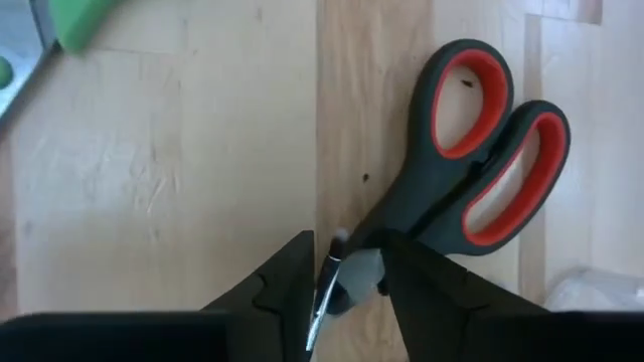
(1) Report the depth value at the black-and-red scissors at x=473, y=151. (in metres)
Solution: Around 0.116 metres.
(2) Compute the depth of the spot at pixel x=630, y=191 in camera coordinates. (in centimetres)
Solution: Around 15.3 centimetres.
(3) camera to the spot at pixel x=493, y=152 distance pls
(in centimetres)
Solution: Around 12.0 centimetres.
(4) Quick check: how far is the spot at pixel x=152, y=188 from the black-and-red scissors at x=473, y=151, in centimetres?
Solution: Around 10.7 centimetres.
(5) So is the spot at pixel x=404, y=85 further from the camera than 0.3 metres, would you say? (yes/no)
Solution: No.
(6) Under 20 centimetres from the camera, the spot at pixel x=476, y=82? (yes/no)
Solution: Yes.
